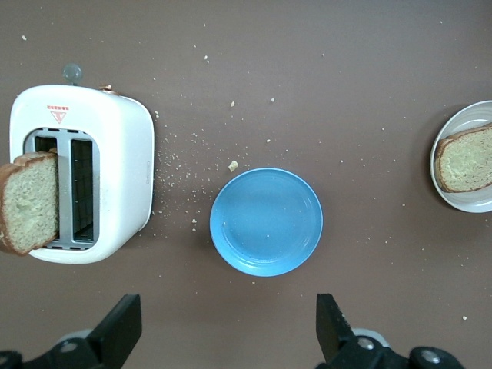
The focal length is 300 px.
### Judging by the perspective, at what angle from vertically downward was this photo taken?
About 10°.

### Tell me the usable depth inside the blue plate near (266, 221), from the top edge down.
About 1.7 cm.

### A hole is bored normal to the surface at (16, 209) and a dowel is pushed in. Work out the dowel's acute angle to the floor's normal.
About 86°.

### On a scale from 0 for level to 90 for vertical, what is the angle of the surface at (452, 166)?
About 0°.

